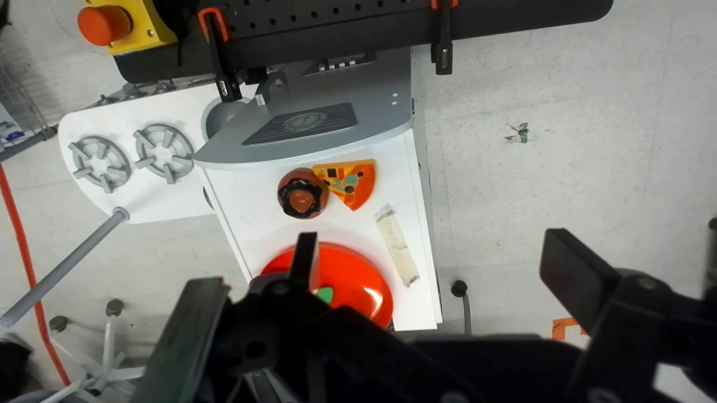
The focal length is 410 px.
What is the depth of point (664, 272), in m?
1.44
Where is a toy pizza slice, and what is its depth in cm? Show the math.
Pixel: (347, 178)
Opposite edges: (343, 162), (347, 206)
Span in the image = √((347 − 343)² + (206 − 162)²) = 44 px
Physical span ≈ 5.2 cm
Depth = focal length × physical span ÷ span in the image = 410 × 5.2 ÷ 44 = 48.5 cm
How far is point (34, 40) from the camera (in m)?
1.27
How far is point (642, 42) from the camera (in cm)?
108.3
